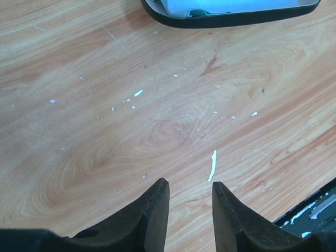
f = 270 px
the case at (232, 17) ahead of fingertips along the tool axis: 5.1 in
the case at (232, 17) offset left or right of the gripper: 1.2 in to the right
